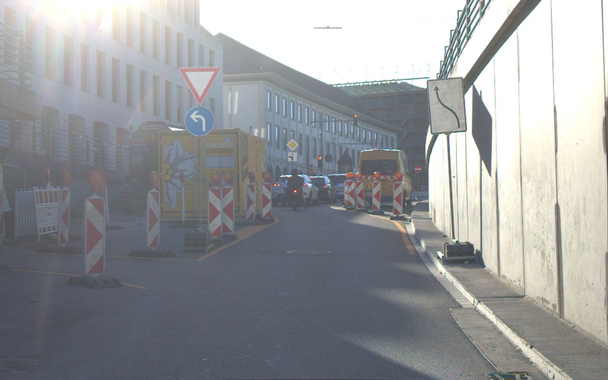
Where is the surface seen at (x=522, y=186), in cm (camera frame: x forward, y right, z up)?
(1313, 266, 0)

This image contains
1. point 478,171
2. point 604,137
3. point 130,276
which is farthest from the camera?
point 478,171

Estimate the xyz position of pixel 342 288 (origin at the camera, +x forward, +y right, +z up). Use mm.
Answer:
(14471, 545, -1356)

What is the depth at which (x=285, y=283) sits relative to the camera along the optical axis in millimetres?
15031

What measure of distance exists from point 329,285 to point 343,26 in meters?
49.0

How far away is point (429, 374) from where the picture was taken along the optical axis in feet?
27.4

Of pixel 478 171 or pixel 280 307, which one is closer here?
pixel 280 307

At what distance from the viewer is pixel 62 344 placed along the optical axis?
9608mm

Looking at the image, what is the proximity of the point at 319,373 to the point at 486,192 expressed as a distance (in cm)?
913

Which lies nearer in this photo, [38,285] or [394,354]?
[394,354]

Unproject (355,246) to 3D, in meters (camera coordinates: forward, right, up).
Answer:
(22.75, 1.13, -1.25)

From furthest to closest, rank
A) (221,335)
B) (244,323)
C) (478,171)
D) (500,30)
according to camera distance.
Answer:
(478,171), (500,30), (244,323), (221,335)

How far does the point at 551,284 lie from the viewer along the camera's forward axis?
37.3 ft

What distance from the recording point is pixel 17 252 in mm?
20082

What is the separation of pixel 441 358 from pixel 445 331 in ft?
5.15

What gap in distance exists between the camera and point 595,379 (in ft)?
25.1

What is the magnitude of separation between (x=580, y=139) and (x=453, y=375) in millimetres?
2699

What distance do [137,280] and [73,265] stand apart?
2.80 metres

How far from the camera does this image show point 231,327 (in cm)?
1062

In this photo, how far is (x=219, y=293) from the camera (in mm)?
13727

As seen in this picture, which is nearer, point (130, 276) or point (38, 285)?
point (38, 285)

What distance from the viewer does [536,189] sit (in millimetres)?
12131

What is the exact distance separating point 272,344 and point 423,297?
4.11 m
